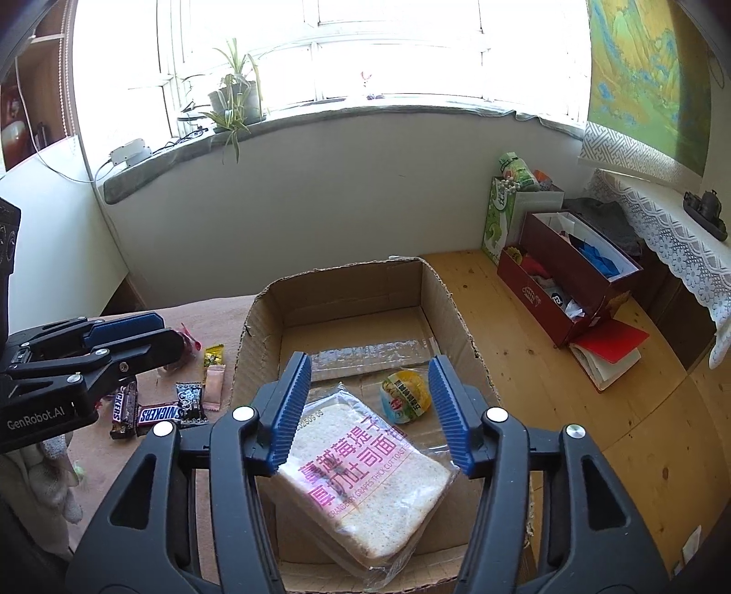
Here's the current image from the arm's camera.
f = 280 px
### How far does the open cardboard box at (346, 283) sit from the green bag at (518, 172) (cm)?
58.8

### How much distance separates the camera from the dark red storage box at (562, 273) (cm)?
54.2

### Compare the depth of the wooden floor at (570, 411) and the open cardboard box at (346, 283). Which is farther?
wooden floor

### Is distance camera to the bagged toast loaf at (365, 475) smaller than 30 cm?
Yes

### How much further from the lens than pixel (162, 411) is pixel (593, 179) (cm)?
48.0

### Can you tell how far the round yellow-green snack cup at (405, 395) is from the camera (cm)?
20.5

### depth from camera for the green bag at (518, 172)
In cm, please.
59.6

